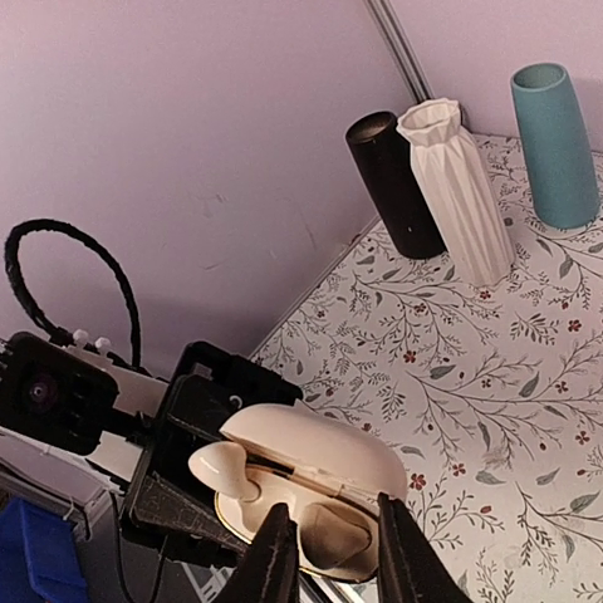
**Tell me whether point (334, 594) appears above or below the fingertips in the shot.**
In the shot, point (334, 594) is below the fingertips.

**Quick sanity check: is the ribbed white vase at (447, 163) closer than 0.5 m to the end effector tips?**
Yep.

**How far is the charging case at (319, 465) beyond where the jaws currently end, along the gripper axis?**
Still 0.8 cm.

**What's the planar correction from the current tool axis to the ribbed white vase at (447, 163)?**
It's 11.9 cm to the right and 3.7 cm up in the gripper's frame.

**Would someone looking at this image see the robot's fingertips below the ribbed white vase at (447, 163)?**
Yep.

